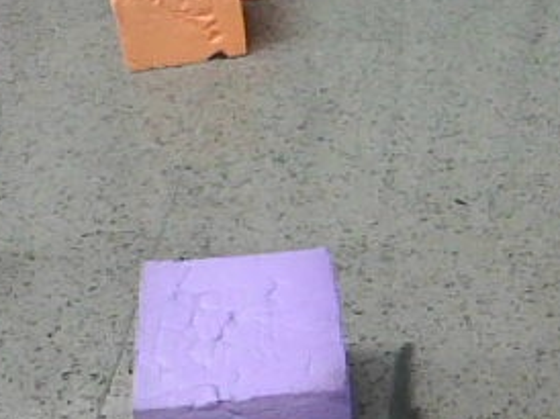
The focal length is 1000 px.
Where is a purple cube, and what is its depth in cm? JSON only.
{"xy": [242, 364], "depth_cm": 27.6}
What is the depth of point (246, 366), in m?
0.276
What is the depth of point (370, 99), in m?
0.493
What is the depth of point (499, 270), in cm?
39.0
